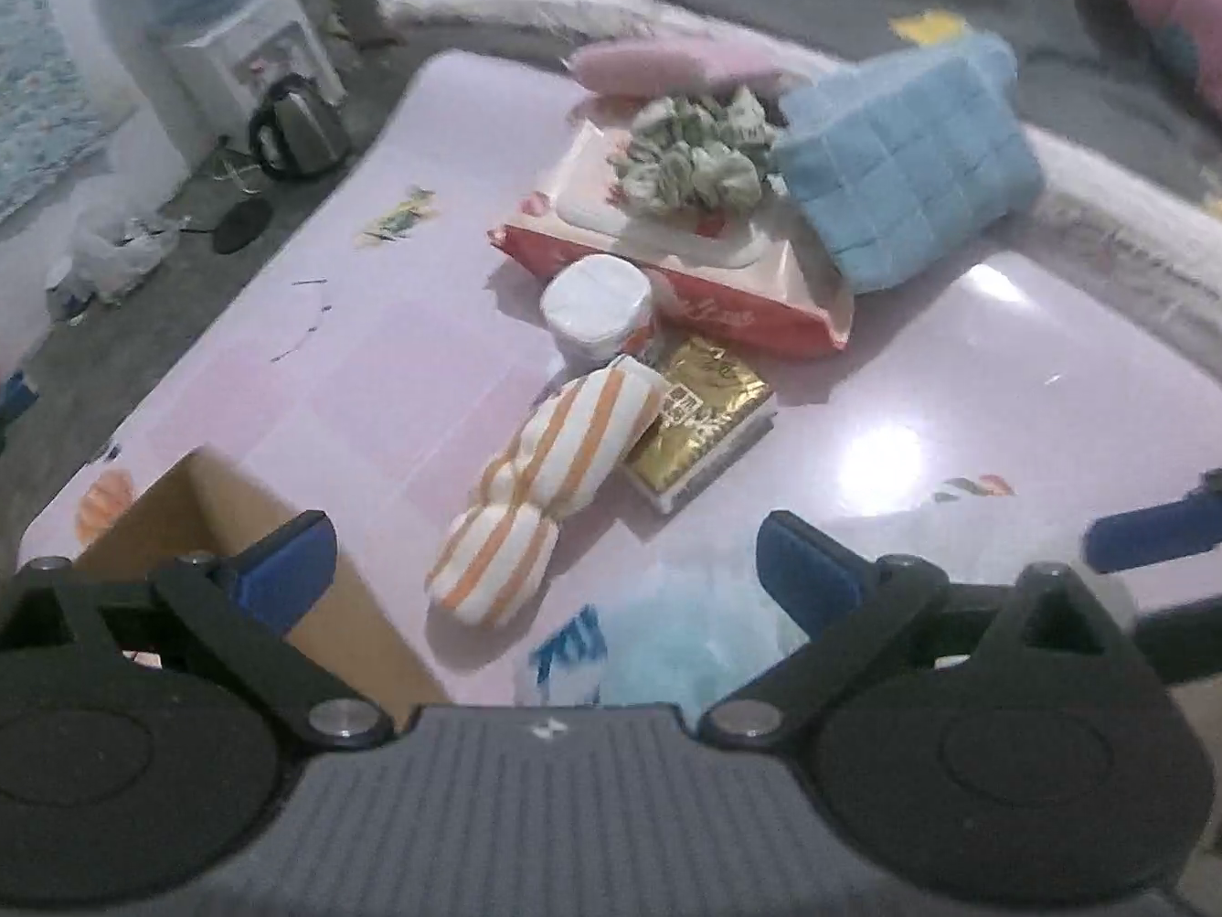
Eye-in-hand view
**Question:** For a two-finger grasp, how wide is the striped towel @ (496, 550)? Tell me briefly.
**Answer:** The striped towel @ (496, 550) has a width of 40 millimetres.

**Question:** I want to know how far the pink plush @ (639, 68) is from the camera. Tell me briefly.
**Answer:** Seen from the camera, the pink plush @ (639, 68) lies at a depth of 340 millimetres.

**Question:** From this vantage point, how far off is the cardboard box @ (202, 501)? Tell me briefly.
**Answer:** The cardboard box @ (202, 501) appears at a camera distance of 231 millimetres.

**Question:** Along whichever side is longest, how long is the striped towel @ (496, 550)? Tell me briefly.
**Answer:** At its longest, the striped towel @ (496, 550) measures roughly 127 millimetres.

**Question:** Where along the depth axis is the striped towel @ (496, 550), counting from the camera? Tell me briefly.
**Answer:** From the lens, the striped towel @ (496, 550) is about 265 millimetres away.

